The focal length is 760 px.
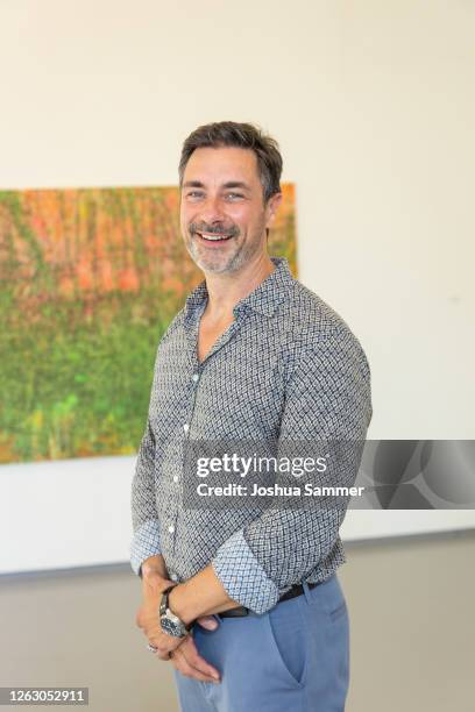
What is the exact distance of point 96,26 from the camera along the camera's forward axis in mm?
3969

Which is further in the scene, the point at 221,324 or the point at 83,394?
the point at 83,394

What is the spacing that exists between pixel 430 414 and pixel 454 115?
68.7 inches

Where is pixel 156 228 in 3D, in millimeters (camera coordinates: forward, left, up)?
(4094, 436, 688)

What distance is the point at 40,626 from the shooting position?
11.5 feet

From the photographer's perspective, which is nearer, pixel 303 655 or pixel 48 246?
pixel 303 655

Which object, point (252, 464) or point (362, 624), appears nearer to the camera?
point (252, 464)

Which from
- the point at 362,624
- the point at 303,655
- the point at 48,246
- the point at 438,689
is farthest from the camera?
the point at 48,246

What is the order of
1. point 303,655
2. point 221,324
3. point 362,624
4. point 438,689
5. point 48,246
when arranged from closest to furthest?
1. point 303,655
2. point 221,324
3. point 438,689
4. point 362,624
5. point 48,246

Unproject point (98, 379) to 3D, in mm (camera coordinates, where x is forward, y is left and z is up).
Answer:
(4078, 748, -128)

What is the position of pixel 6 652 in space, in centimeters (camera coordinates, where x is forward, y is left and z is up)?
(325, 99, -127)

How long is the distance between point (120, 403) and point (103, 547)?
2.59 feet

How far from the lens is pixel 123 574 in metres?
4.11

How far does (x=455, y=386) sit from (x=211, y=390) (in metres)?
3.31

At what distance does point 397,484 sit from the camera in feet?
13.7

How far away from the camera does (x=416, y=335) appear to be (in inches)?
175

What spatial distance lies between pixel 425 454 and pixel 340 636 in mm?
3165

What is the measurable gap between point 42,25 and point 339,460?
3.41 m

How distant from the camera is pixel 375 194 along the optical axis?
430 centimetres

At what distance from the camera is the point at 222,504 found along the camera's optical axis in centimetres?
143

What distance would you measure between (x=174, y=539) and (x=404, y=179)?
3.31 meters

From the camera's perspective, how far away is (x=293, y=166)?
4.23 metres

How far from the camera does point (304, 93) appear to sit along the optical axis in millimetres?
4191
